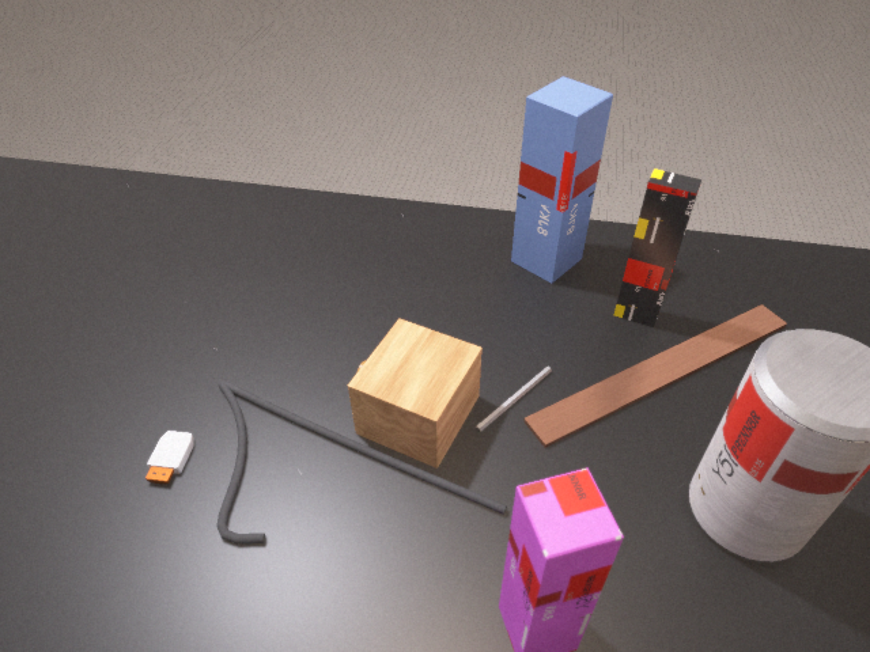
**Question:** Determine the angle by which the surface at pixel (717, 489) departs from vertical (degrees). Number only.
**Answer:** 0

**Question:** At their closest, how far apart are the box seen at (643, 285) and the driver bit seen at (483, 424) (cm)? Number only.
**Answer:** 7.8

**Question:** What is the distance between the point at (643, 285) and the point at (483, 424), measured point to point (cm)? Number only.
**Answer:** 15.7

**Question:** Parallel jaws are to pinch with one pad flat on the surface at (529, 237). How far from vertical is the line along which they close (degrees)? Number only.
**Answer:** 90

